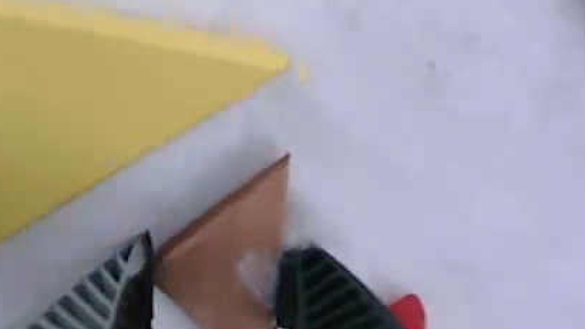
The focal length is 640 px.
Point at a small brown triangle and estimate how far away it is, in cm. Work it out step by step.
Location: (218, 267)
Endpoints: (160, 263), (275, 273)
Apparent span = √((275 - 160)² + (273 - 263)²) = 115 px
Physical span ≈ 2.2 cm
Distance from the camera = focal length · physical span / apparent span = 640 · 2.2 / 115 = 12.2 cm
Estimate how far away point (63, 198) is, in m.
0.110
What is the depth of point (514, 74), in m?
0.108
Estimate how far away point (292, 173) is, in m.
0.115
